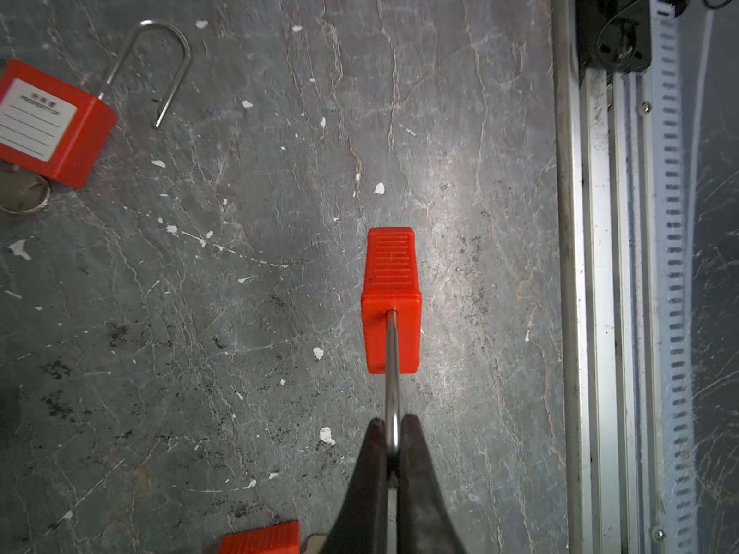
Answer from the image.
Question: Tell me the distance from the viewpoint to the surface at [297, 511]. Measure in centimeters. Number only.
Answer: 21.2

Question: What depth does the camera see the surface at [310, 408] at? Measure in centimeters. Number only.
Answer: 21.2

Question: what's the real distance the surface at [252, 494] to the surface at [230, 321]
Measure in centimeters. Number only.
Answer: 10.3

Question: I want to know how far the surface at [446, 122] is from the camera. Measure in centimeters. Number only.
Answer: 22.3

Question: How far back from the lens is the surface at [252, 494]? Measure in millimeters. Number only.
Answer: 207

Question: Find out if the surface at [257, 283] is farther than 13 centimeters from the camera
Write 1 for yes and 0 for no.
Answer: 1

